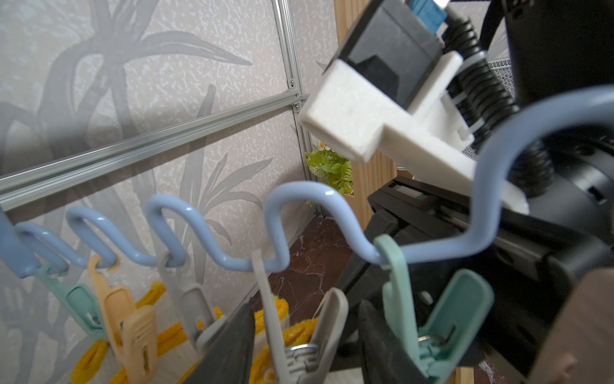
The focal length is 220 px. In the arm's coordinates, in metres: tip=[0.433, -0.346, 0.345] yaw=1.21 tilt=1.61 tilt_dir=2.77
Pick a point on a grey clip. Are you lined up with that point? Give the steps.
Grey clip: at (299, 348)
Going straight down, the gripper lands at: (306, 312)
Offset right in the picture ≈ -0.005 m
Offset up in the picture ≈ -0.006 m
Picture right, in the arm's axes = (cos(yaw), sin(yaw)) = (cos(1.21), sin(1.21)) = (0.353, 0.936)
Picture up, in the arm's axes = (-sin(yaw), cos(yaw)) = (-0.936, 0.353)
Move = offset right × picture right + offset up × picture up = -0.005 × (0.353, 0.936) + (-0.006) × (-0.936, 0.353) = (0.004, -0.007) m
Goal = tip + move = (0.433, -0.346) + (0.004, -0.007) = (0.437, -0.353) m
Distance to move = √(0.004² + (-0.007)²) = 0.008 m
Lined up (within 0.02 m)? 0.008 < 0.02, so yes
